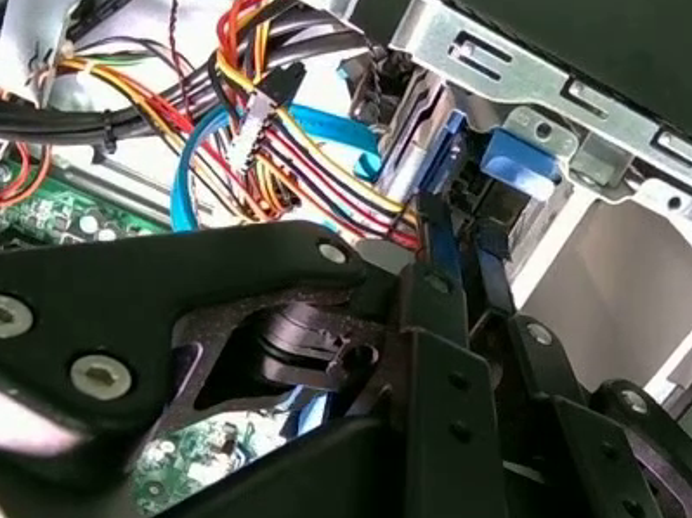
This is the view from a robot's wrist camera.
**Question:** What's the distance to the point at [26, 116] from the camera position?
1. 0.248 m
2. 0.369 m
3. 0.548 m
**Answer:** 1

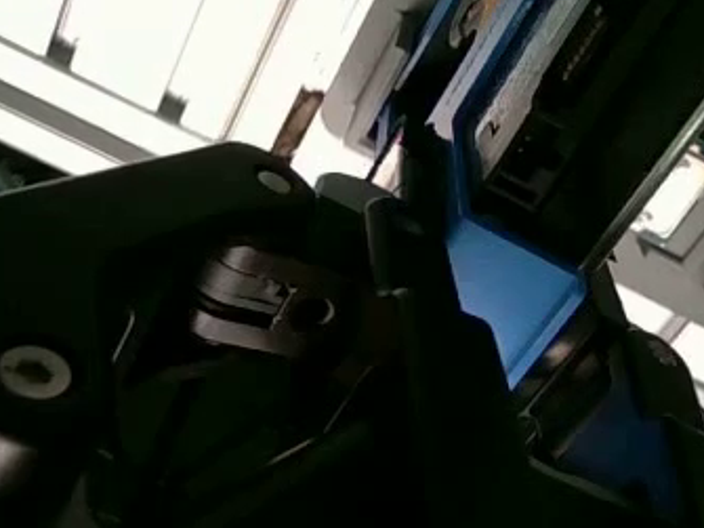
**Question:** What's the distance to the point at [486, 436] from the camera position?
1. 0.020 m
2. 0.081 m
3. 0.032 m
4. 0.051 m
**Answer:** 2

